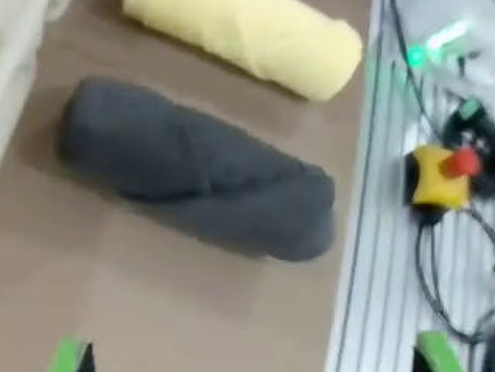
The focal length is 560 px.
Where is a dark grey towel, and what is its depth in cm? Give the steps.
Pixel: (218, 184)
Edges: (64, 111), (332, 236)
Size in pixels = √((332 - 64)² + (236 - 111)²) = 296 px
Physical size ≈ 21.8 cm
Distance = focal length · physical size / size in pixels = 560 · 21.8 / 296 = 41.2 cm
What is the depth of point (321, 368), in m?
0.484
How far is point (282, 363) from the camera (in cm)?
46.8
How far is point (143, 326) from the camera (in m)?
0.424
